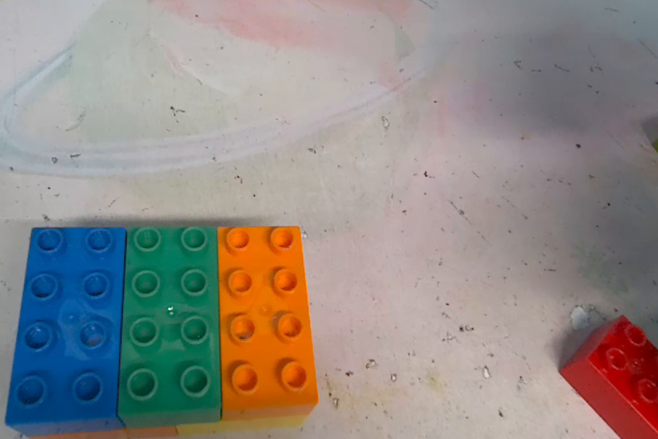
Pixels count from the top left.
- Width of the green brick located at (171, 358) greater than 10 mm?
= yep
- In the real world, how wide is the orange brick located at (263, 292)? I need it in millimeters. Number only.
= 30
- I need the actual distance from the orange brick located at (263, 292) to the built block located at (65, 379), not the on-screen one. I need it in millimeters. Number only.
= 68
